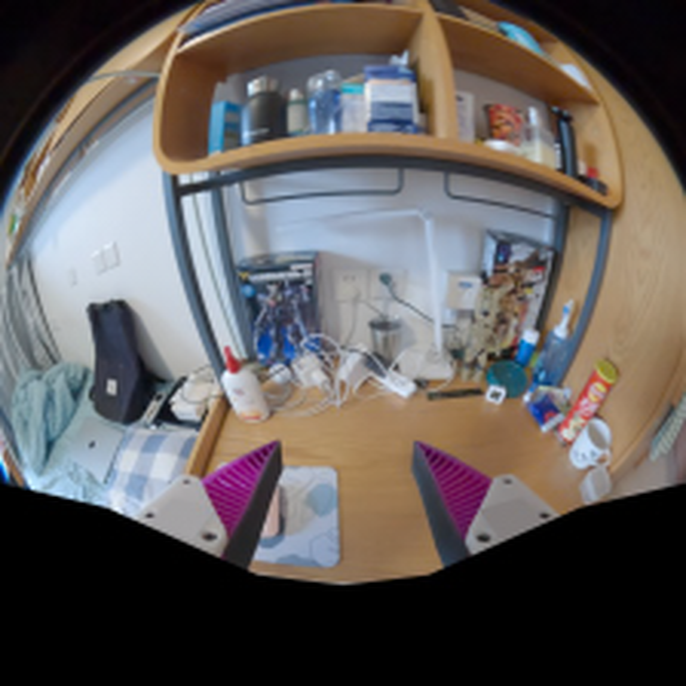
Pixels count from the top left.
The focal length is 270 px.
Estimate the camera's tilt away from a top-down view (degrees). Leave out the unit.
54
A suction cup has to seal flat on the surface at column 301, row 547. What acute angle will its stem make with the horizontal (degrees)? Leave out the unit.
89
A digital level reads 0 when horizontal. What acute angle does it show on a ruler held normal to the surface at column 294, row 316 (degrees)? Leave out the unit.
1
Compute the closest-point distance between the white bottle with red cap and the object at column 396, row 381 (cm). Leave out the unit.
26.8
